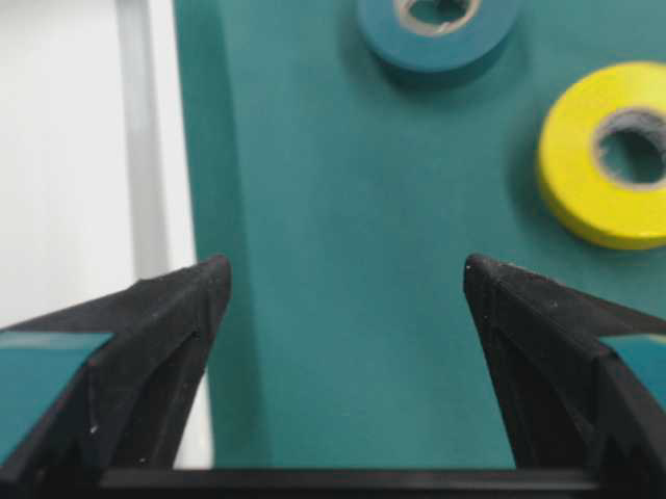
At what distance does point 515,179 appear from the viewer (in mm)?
285

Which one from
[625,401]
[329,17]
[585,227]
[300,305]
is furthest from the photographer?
[329,17]

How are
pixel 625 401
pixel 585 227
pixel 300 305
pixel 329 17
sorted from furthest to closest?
pixel 329 17
pixel 300 305
pixel 585 227
pixel 625 401

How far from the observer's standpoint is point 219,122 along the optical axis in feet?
1.031

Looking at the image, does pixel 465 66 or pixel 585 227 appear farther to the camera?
pixel 465 66

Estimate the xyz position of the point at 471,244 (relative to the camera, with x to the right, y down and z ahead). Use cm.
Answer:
(6.3, 0.0, 28.0)

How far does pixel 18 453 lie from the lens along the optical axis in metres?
0.088

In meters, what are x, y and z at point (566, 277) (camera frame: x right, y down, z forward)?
(0.100, 0.013, 0.271)

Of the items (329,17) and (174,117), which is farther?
(329,17)

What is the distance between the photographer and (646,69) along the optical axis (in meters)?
0.269

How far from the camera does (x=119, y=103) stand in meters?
0.324

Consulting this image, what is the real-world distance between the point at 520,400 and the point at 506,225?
159mm

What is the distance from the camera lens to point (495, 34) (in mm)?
284

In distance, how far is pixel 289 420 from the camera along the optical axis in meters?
0.272

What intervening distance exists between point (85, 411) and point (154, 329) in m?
0.026

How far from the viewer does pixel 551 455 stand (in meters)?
0.122

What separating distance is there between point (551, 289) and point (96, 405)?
0.281 ft

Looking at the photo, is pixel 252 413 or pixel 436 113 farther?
pixel 436 113

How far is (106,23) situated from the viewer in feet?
1.110

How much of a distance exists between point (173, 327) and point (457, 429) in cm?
16.7

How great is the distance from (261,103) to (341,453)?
0.162 m

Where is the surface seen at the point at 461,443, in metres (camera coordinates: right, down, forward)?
(0.054, 0.078, 0.259)

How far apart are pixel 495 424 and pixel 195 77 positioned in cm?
21.0
